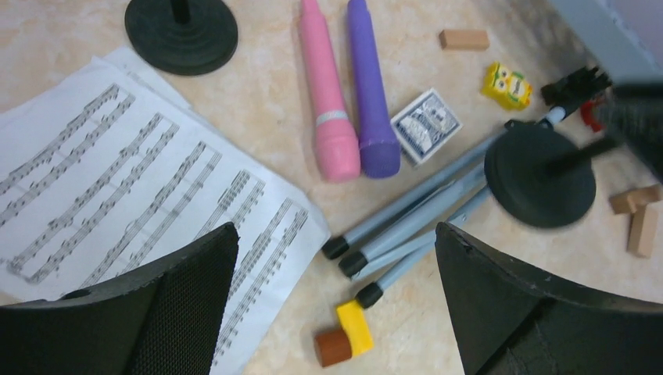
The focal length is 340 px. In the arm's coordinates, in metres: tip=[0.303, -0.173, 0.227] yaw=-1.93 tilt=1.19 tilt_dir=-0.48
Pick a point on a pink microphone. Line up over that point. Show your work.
Pink microphone: at (337, 142)
Where the gripper would land: (279, 265)
Gap right in the image ≈ 0.048 m
Gap up in the image ≈ 0.122 m
Image right, in the arm's axes = (cos(yaw), sin(yaw)) = (cos(-1.93), sin(-1.93)) = (-0.352, -0.936)
Image up, in the arm's axes = (-sin(yaw), cos(yaw)) = (0.936, -0.352)
Move = gap right · image right + gap up · image up = 0.048 · (-0.352, -0.936) + 0.122 · (0.936, -0.352) = (0.097, -0.088) m
Target = tip + move = (0.303, -0.173) + (0.097, -0.088) = (0.400, -0.261) m
Length of the move = √(0.097² + (-0.088)²) = 0.131 m
Lined up already (within 0.02 m)? 0.131 ≥ 0.02, so no
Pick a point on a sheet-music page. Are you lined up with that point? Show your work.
Sheet-music page: at (125, 180)
Where the gripper would land: (279, 265)
Gap right in the image ≈ -0.150 m
Gap up in the image ≈ 0.077 m
Image right, in the arm's axes = (cos(yaw), sin(yaw)) = (cos(-1.93), sin(-1.93)) = (-0.352, -0.936)
Image up, in the arm's axes = (-sin(yaw), cos(yaw)) = (0.936, -0.352)
Move = gap right · image right + gap up · image up = -0.150 · (-0.352, -0.936) + 0.077 · (0.936, -0.352) = (0.125, 0.113) m
Target = tip + move = (0.303, -0.173) + (0.125, 0.113) = (0.428, -0.060) m
Length of the move = √(0.125² + 0.113²) = 0.169 m
Lined up (within 0.02 m)? 0.169 ≥ 0.02, so no
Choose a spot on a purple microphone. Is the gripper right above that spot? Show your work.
Purple microphone: at (378, 141)
Where the gripper would land: (279, 265)
Gap right in the image ≈ 0.093 m
Gap up in the image ≈ 0.128 m
Image right, in the arm's axes = (cos(yaw), sin(yaw)) = (cos(-1.93), sin(-1.93)) = (-0.352, -0.936)
Image up, in the arm's axes = (-sin(yaw), cos(yaw)) = (0.936, -0.352)
Move = gap right · image right + gap up · image up = 0.093 · (-0.352, -0.936) + 0.128 · (0.936, -0.352) = (0.087, -0.132) m
Target = tip + move = (0.303, -0.173) + (0.087, -0.132) = (0.390, -0.305) m
Length of the move = √(0.087² + (-0.132)²) = 0.158 m
Lined up (within 0.02 m)? 0.158 ≥ 0.02, so no
